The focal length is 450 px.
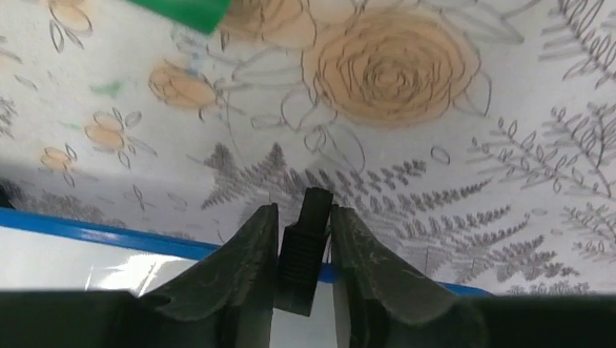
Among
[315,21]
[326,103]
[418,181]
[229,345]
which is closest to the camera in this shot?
[229,345]

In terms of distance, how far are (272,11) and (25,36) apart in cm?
6.9

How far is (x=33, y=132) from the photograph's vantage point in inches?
6.24

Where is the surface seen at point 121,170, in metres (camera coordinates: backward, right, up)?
(-0.172, -0.070, 0.001)

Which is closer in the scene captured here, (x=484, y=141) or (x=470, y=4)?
(x=470, y=4)

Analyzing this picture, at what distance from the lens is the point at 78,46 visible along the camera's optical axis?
0.119m

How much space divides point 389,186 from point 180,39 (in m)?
0.081

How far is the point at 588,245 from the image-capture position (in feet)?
0.545

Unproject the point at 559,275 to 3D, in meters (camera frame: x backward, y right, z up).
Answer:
(-0.191, 0.108, -0.044)

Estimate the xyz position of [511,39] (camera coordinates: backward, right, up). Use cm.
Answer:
(-9.6, 4.4, 2.9)

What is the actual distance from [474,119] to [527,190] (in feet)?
0.131

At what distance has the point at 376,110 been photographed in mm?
122

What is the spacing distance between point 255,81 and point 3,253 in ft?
0.501

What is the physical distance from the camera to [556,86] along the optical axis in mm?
106

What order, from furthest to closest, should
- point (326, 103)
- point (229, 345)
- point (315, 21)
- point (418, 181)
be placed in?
point (418, 181) → point (326, 103) → point (315, 21) → point (229, 345)

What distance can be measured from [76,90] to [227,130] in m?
0.046

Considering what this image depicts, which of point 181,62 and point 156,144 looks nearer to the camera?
point 181,62

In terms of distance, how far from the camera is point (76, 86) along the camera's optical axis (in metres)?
0.134

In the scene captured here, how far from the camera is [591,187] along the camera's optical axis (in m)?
0.136

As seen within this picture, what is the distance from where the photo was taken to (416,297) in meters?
0.076

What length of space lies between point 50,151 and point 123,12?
85mm

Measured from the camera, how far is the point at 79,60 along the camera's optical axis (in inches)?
4.87

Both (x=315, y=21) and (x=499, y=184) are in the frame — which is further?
(x=499, y=184)
